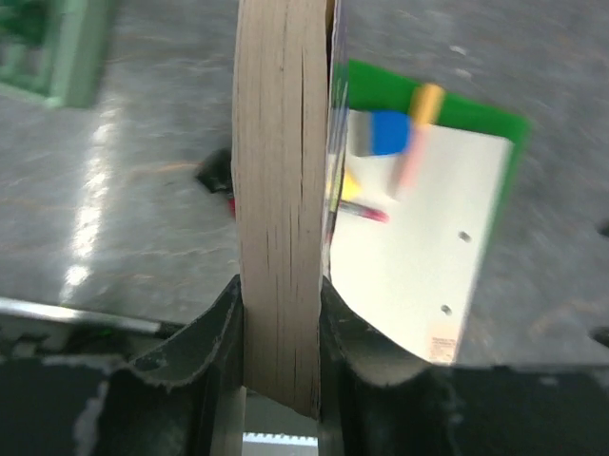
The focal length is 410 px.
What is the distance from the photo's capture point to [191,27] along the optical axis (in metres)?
0.351

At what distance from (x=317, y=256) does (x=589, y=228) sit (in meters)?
0.588

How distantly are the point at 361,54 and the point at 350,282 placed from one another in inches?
9.18

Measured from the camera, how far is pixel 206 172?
351 mm

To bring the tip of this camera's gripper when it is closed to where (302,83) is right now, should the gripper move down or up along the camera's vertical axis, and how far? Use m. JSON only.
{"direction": "up", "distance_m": 0.056}

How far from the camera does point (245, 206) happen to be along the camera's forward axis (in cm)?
11.0

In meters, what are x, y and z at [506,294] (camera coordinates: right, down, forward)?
(0.262, 0.086, 0.542)

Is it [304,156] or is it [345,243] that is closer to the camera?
[304,156]

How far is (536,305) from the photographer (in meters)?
0.564

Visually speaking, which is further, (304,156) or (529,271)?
(529,271)

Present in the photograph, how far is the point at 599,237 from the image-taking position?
568mm

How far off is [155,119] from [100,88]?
0.164 feet

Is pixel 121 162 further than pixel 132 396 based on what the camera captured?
Yes

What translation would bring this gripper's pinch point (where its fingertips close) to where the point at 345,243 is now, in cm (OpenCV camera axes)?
(5.2, -0.3, 28.8)

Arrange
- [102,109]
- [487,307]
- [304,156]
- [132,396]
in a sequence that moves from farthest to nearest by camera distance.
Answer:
[487,307] → [102,109] → [304,156] → [132,396]

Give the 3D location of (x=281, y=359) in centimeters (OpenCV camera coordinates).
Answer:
(-0.6, 3.6, 11.2)

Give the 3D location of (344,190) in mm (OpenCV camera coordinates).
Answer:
(39, -37, 409)

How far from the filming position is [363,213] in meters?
0.425

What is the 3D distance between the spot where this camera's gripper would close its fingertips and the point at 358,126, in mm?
286

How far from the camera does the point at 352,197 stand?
42.5cm

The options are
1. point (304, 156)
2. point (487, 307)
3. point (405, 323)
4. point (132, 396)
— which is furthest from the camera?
point (487, 307)

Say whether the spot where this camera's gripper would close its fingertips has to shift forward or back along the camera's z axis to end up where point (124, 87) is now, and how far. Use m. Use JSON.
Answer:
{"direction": "forward", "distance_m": 0.198}

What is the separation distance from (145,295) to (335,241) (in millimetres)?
200

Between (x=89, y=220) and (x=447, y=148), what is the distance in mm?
360

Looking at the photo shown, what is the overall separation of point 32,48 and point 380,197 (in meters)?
0.336

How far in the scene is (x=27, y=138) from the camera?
333mm

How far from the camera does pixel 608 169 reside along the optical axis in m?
0.542
